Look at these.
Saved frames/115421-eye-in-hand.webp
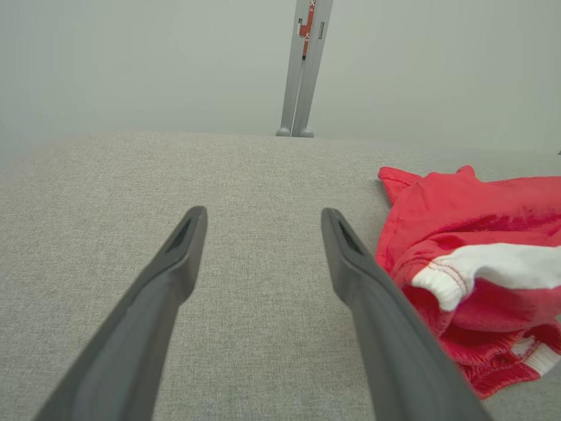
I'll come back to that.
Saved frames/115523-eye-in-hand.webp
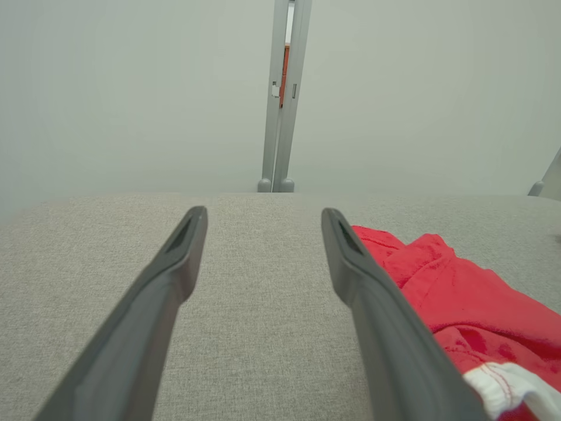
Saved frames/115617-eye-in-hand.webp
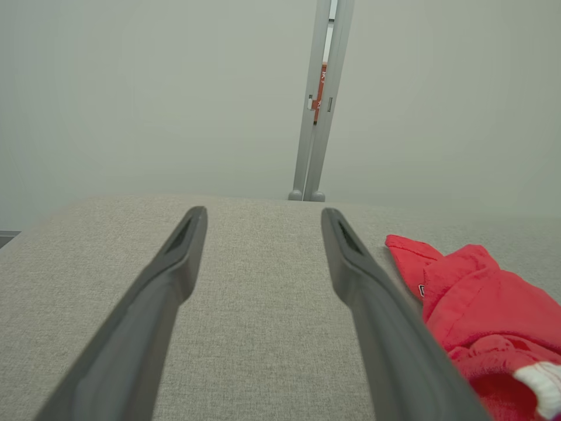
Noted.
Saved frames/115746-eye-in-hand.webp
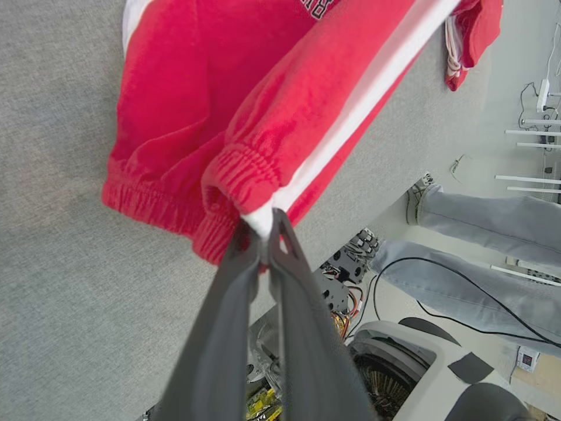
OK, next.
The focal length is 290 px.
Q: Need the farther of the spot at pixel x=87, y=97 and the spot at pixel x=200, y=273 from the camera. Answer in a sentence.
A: Between the spot at pixel x=200, y=273 and the spot at pixel x=87, y=97, the one that lies farther from the camera is the spot at pixel x=200, y=273.
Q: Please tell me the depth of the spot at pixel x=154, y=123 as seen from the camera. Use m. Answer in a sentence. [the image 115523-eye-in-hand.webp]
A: The camera sees the spot at pixel x=154, y=123 at a depth of 0.675 m.
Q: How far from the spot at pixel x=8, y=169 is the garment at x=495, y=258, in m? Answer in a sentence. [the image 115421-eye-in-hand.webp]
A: The garment at x=495, y=258 and the spot at pixel x=8, y=169 are 0.507 m apart.
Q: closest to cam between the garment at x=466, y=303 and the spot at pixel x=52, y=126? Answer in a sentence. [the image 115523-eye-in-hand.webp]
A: Of the garment at x=466, y=303 and the spot at pixel x=52, y=126, nearest the camera position is the garment at x=466, y=303.
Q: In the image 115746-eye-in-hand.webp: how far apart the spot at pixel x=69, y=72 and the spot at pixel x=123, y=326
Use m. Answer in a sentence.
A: The actual distance between the spot at pixel x=69, y=72 and the spot at pixel x=123, y=326 is close to 0.167 m.
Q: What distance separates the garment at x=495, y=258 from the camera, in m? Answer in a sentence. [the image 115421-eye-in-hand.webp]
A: The camera sees the garment at x=495, y=258 at a depth of 0.155 m.
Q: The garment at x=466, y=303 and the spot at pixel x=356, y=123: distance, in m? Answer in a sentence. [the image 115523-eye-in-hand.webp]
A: Measured in 3D, the distance from the garment at x=466, y=303 to the spot at pixel x=356, y=123 is 0.632 m.
